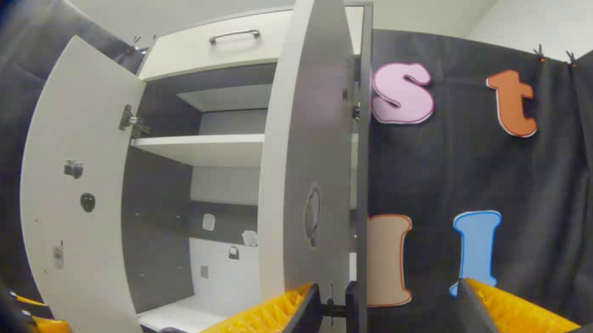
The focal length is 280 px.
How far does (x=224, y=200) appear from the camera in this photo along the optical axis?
73.3cm

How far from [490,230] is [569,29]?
1245 mm

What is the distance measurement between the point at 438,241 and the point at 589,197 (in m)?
0.565

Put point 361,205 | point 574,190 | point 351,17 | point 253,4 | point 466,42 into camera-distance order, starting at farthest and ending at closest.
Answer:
point 253,4 → point 466,42 → point 574,190 → point 351,17 → point 361,205

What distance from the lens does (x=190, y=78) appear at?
556mm

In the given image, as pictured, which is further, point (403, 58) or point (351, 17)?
point (403, 58)

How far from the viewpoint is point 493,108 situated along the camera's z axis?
0.667 meters

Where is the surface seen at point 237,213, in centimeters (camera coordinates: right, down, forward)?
(-16.0, 13.8, 71.4)

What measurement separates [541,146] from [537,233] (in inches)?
12.61

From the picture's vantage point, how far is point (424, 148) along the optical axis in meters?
0.703

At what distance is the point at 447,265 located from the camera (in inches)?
24.52

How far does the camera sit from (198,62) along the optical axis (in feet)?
1.691

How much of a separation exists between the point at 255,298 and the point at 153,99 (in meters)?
0.616

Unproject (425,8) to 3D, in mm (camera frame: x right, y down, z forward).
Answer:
(939, -1512, 1748)

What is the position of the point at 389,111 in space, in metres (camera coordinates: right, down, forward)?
(0.262, -0.184, 0.747)

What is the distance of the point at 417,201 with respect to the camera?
0.680 m

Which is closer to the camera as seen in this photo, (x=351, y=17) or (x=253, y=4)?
(x=351, y=17)

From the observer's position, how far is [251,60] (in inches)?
18.72

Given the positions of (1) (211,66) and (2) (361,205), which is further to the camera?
(1) (211,66)

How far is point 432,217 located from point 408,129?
0.293m

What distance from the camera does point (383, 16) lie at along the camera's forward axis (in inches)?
77.50

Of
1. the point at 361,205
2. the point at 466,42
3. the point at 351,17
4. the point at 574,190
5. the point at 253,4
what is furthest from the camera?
the point at 253,4

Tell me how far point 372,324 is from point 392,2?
2378 millimetres
